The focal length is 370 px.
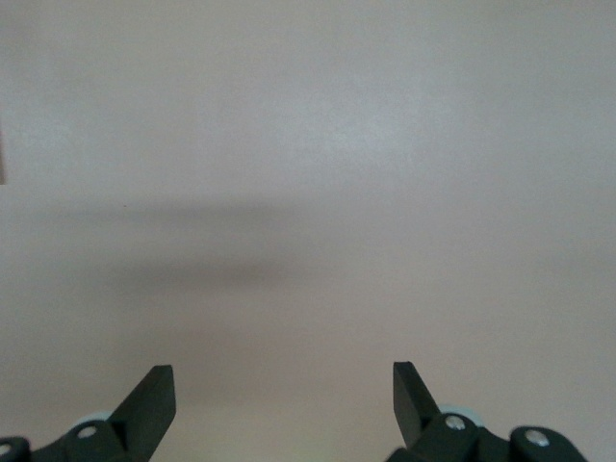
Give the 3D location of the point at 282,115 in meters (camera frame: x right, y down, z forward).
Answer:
(-0.042, -0.176, 0.556)

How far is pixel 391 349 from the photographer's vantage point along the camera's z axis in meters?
0.63

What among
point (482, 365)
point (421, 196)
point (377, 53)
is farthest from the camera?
point (482, 365)

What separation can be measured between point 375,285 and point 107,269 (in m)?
0.43

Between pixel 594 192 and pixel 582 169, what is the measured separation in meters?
0.04

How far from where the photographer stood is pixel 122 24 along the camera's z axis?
526mm

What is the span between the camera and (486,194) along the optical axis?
58.9 centimetres

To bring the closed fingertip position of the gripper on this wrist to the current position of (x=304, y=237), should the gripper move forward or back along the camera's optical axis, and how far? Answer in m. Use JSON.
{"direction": "forward", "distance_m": 0.427}

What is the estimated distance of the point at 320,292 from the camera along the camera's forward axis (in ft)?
2.00

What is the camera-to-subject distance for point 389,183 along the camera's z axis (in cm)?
58.1

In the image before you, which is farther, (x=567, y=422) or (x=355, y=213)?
(x=567, y=422)

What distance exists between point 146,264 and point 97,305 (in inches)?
4.26

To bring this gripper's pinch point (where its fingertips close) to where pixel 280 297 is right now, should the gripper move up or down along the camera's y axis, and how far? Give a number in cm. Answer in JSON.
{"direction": "down", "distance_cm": 4.7}

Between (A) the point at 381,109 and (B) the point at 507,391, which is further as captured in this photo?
(B) the point at 507,391

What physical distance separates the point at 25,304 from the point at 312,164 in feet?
1.68

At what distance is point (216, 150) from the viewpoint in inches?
22.14

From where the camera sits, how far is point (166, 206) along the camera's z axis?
0.57 metres

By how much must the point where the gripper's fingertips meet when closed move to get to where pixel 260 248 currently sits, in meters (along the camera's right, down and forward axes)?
(-0.068, -0.034, 0.428)

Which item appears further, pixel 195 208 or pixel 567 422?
pixel 567 422

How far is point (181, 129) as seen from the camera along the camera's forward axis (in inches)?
21.85

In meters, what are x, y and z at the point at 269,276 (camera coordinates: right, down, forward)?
(-0.065, 0.071, 0.600)

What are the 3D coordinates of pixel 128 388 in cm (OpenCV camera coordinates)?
(-30.7, 26.3, 62.4)

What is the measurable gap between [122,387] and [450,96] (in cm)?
70.9

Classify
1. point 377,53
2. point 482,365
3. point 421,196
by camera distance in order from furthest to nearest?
point 482,365 → point 421,196 → point 377,53

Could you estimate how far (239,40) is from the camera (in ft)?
1.76

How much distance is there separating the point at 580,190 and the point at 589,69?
0.18 m

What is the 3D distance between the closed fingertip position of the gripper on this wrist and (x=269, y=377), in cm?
50.7
